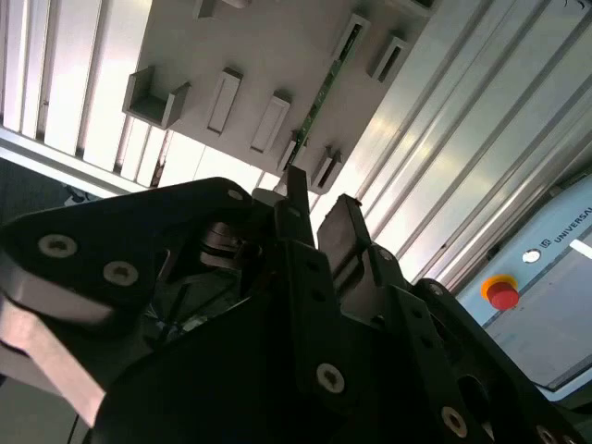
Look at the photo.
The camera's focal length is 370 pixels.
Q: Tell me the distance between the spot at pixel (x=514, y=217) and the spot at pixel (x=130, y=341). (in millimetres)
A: ~413mm
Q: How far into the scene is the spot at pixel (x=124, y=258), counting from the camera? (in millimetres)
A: That's 75mm.
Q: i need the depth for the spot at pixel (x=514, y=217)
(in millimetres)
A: Around 386mm.
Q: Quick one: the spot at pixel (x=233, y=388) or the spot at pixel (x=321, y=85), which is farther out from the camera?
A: My answer is the spot at pixel (x=321, y=85).
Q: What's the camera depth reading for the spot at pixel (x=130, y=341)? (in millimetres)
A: Around 70mm.
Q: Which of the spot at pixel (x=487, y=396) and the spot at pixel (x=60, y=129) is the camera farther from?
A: The spot at pixel (x=60, y=129) sits farther back.
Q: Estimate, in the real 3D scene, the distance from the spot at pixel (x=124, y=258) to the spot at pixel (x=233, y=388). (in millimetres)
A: They're about 34mm apart.
